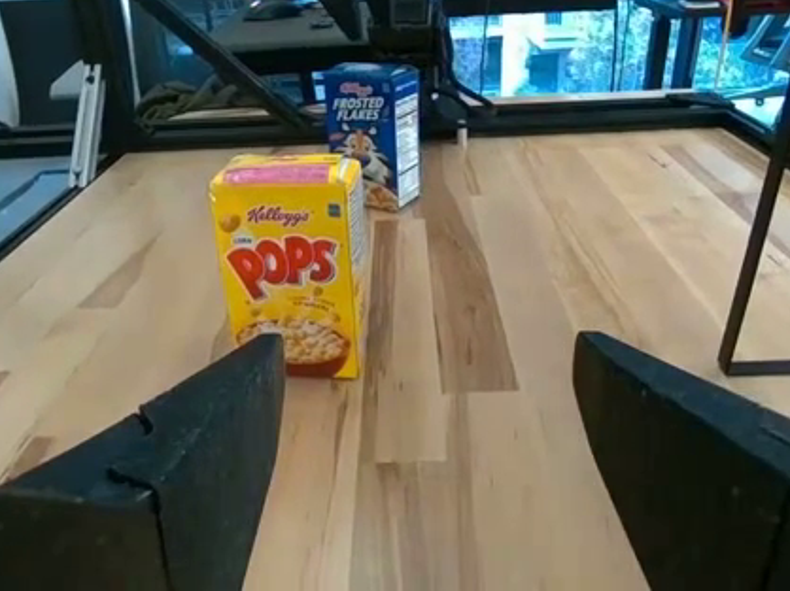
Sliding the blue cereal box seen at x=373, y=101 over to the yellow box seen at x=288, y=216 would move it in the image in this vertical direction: down.
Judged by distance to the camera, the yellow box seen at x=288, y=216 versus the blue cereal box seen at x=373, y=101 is closer.
